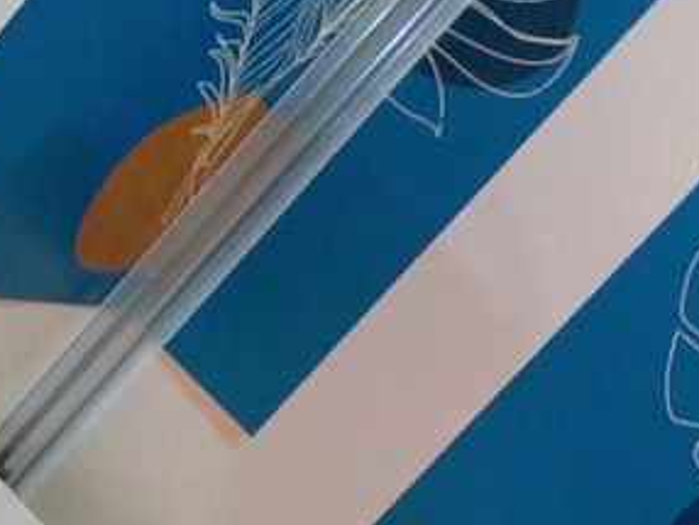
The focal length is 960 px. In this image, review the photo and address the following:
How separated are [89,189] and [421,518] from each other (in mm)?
315

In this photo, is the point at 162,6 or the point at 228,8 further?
the point at 228,8

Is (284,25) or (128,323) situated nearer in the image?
(284,25)

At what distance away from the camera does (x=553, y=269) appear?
26.82 inches

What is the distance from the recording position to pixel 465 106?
2.336ft

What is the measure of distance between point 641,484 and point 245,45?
1.288 ft

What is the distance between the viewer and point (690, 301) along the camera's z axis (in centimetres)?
65.0

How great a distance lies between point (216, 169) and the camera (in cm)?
72.1

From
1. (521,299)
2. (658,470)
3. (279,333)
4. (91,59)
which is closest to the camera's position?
(91,59)

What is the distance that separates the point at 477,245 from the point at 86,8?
12.21 inches

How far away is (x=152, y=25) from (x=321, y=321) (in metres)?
0.257

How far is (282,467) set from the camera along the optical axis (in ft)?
2.378

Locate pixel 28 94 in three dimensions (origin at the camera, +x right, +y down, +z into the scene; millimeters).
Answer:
(-156, -81, 519)

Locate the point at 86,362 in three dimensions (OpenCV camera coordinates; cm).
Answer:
(-19.2, 7.6, 74.9)

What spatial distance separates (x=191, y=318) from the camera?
2.485ft

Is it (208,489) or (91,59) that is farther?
(208,489)

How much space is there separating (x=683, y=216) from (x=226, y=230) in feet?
1.081

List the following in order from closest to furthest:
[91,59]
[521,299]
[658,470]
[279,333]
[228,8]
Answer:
[91,59]
[228,8]
[658,470]
[521,299]
[279,333]

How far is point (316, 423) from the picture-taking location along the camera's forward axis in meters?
0.721

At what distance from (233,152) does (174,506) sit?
269 millimetres

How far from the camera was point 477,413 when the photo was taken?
2.251 feet

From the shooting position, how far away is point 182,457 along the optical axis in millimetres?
748

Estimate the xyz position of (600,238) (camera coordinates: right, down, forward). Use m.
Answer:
(0.178, -0.018, 0.674)
